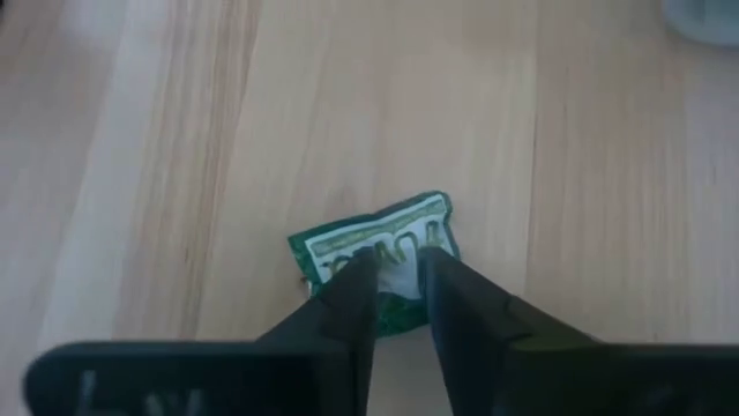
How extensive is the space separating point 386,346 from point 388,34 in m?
0.089

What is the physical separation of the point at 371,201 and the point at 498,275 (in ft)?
0.131

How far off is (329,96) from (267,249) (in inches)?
1.86

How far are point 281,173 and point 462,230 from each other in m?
0.053

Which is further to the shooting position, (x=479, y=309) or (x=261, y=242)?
(x=261, y=242)

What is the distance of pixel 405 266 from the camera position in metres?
0.095

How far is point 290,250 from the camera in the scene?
10.2 centimetres

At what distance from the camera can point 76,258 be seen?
104 mm

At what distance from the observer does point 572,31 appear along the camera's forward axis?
11.0 cm

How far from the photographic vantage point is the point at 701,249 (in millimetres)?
100

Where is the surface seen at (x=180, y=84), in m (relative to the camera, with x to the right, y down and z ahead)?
(-0.056, -0.037, 0.110)

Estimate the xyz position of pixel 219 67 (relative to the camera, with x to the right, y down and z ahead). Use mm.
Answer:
(-44, -42, 111)

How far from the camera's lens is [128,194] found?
4.17 inches

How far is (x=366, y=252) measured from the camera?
9.8cm

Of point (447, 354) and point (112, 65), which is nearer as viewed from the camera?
point (447, 354)

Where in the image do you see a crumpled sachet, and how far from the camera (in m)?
(401,270), 0.095 m

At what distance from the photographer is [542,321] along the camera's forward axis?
0.064 metres
